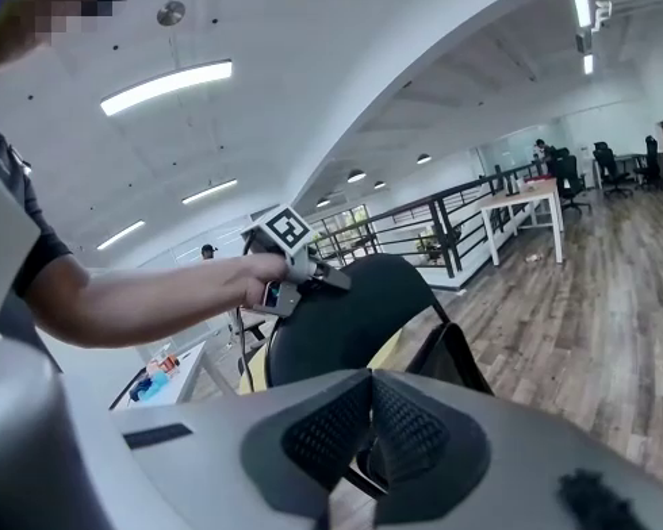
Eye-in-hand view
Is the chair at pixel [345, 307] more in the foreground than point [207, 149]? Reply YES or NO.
YES
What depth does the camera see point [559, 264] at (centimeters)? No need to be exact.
about 120 cm
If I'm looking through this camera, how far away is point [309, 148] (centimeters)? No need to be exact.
about 342 cm
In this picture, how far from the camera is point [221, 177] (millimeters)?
about 4926 mm
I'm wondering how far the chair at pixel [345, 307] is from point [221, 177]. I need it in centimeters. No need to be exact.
about 589 cm
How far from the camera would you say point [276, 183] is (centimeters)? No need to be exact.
about 552 cm
